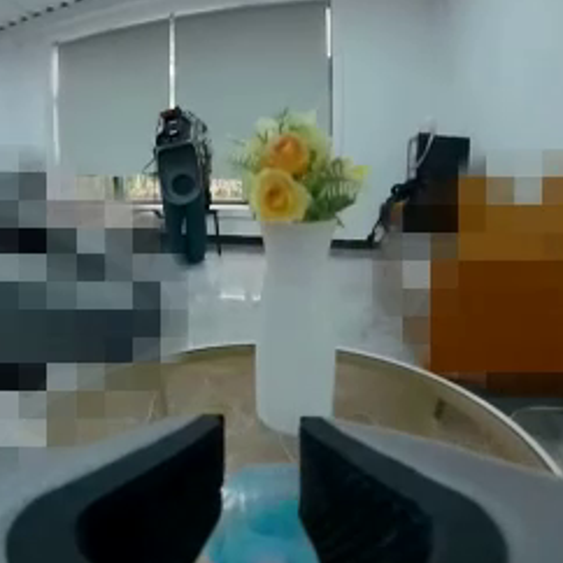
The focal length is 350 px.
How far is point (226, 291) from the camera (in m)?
2.292
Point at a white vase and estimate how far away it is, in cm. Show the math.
Location: (294, 352)
Endpoints: (262, 327), (331, 328)
Apparent size = sqrt((331 - 262)^2 + (328 - 327)^2) = 69 px
Actual size ≈ 7.4 cm
Depth = focal length * actual size / apparent size = 350 * 7.4 / 69 = 37.5 cm
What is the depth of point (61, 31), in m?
3.771
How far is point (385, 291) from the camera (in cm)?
228.2
